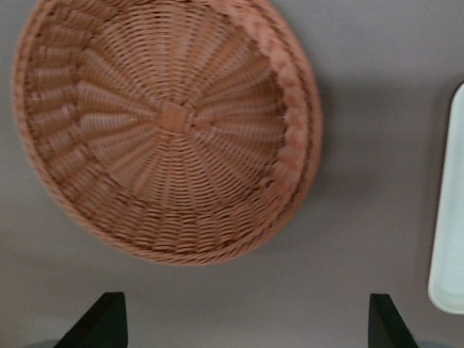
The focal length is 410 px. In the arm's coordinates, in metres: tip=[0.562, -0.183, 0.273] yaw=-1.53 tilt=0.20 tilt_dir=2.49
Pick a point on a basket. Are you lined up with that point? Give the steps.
Basket: at (168, 110)
Spot straight below the gripper: (298, 146)
Gap right in the picture ≈ -0.134 m
Gap up in the picture ≈ 0.024 m
Picture right, in the arm's axes = (cos(yaw), sin(yaw)) = (cos(-1.53), sin(-1.53)) = (0.041, -0.999)
Picture up, in the arm's axes = (-sin(yaw), cos(yaw)) = (0.999, 0.041)
Move = gap right * picture right + gap up * picture up = -0.134 * (0.041, -0.999) + 0.024 * (0.999, 0.041) = (0.018, 0.135) m
New position = tip + move = (0.562, -0.183) + (0.018, 0.135) = (0.580, -0.048) m
Length of the move = sqrt(0.018^2 + 0.135^2) = 0.136 m
Lined up (within 0.02 m)? 0.136 >= 0.02, so no
